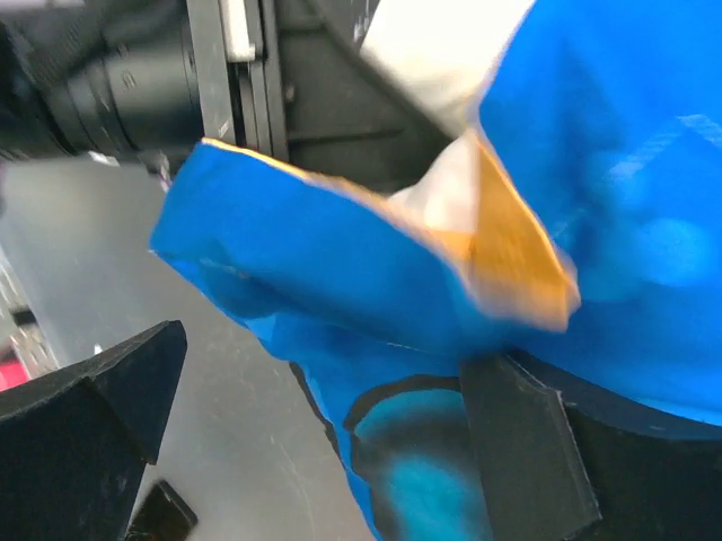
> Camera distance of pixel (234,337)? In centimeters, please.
54.6 cm
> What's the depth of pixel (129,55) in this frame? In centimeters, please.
16.1 cm
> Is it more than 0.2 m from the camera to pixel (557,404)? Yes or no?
No
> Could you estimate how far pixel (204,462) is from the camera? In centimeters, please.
59.6 cm
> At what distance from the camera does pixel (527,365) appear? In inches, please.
4.1 in
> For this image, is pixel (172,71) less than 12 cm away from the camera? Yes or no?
No
